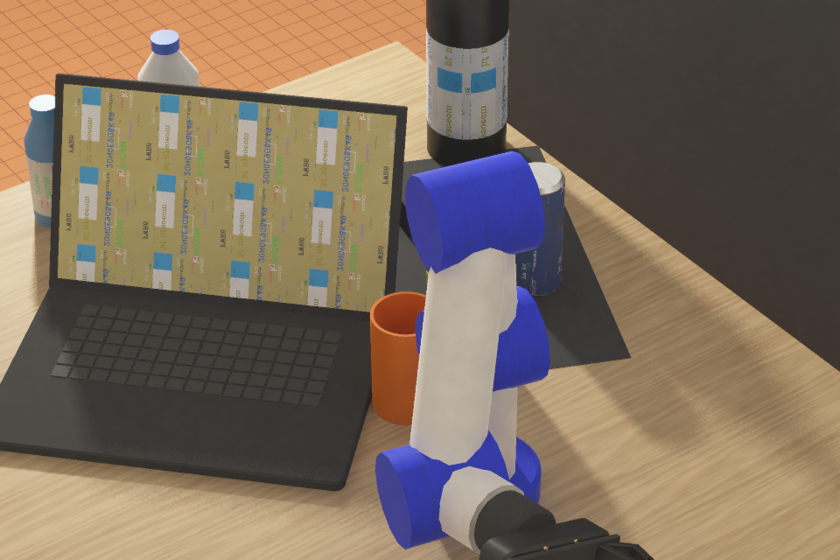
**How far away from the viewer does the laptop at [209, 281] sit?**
Approx. 2.18 meters.

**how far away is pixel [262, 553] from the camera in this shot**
Approx. 1.93 meters.

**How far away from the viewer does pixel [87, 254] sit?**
Approx. 2.20 meters.

